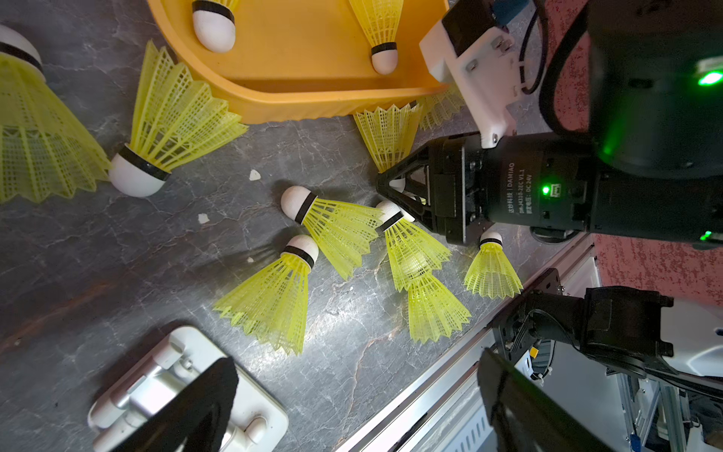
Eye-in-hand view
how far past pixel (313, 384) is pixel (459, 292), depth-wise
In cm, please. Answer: 10.9 centimetres
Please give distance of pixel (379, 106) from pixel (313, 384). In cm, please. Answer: 23.3 centimetres
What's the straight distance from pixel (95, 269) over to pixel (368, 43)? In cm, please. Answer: 29.2 centimetres
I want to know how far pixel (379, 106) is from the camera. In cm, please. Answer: 22.1 centimetres
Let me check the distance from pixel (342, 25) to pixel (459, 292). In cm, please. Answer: 31.7 centimetres
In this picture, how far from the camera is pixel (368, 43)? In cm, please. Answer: 27.0 centimetres
